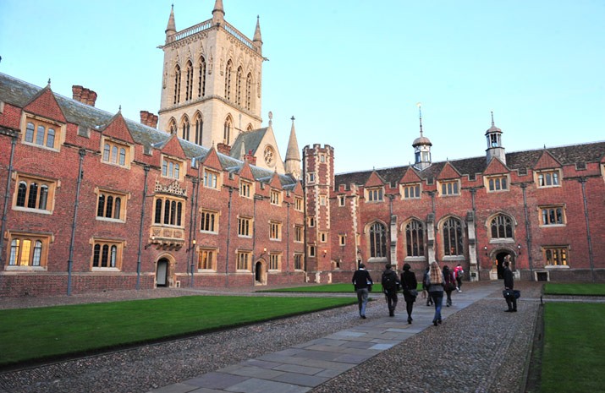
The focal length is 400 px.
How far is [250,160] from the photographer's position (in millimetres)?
46000

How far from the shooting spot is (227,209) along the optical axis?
3344cm

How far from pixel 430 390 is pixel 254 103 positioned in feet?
228

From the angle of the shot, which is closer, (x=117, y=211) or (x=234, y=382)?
(x=234, y=382)

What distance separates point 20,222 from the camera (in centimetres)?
2031

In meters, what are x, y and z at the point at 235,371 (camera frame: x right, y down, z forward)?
(-1.15, 3.02, 6.90)

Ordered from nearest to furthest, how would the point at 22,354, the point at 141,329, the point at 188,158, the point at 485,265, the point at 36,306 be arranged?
1. the point at 22,354
2. the point at 141,329
3. the point at 36,306
4. the point at 188,158
5. the point at 485,265

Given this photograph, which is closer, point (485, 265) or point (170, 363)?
point (170, 363)

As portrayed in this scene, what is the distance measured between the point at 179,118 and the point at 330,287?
1829 inches

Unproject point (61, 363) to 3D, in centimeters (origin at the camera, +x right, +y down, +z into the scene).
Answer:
(-443, 307, 735)

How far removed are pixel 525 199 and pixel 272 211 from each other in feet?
77.6

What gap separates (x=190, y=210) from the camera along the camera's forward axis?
29828 millimetres

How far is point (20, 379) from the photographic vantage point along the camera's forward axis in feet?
21.3

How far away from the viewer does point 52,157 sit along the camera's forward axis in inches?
865

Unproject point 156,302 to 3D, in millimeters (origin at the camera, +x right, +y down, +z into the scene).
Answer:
(-6295, 4548, 17219)

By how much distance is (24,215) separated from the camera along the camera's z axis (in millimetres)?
20516

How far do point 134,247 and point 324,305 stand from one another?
1522 cm

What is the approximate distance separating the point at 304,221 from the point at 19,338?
3620cm

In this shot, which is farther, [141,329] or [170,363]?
[141,329]

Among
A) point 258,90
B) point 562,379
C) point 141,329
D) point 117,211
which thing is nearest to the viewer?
point 562,379

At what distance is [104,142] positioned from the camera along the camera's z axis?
2475 centimetres

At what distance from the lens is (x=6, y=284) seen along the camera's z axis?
19.4m

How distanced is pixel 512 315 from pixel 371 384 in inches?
381
